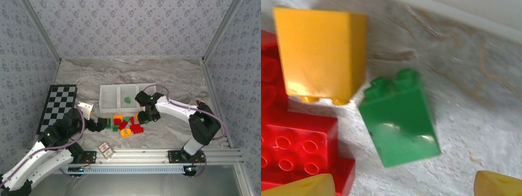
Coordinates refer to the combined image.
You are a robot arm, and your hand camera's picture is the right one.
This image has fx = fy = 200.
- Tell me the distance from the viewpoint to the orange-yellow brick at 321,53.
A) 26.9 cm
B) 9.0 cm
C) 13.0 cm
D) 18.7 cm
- B)
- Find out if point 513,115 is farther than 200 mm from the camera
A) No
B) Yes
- A)
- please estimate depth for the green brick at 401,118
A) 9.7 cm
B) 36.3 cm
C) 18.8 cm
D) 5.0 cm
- A)
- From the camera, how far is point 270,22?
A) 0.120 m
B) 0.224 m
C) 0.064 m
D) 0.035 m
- A)
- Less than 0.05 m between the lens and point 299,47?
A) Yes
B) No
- B)
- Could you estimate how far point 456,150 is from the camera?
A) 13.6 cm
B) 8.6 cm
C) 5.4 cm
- A)
